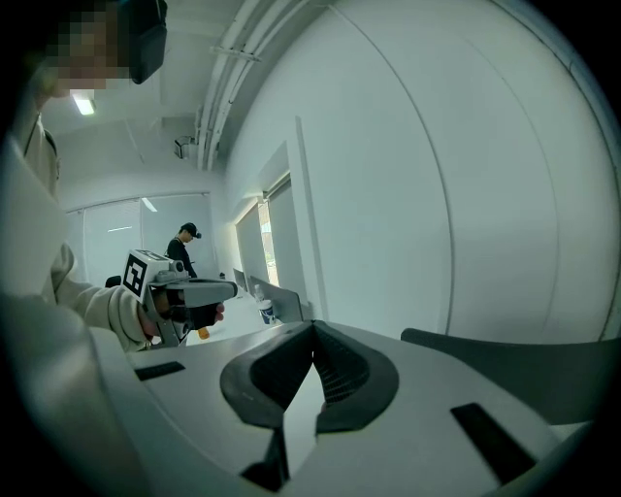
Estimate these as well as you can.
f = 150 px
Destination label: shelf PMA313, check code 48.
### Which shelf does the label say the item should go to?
The label says it should go to shelf PMA313.

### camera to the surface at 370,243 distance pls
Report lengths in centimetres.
44.5 centimetres

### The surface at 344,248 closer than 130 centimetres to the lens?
yes

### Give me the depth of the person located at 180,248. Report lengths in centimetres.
141.2 centimetres

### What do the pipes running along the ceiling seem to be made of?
They look like painted metal or plastic, though it's hard to tell which.

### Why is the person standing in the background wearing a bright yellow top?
The top is actually black.

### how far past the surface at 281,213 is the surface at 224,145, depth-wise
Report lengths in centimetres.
102.8 centimetres

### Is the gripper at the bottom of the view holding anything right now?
No, there is nothing between its dark jaws.

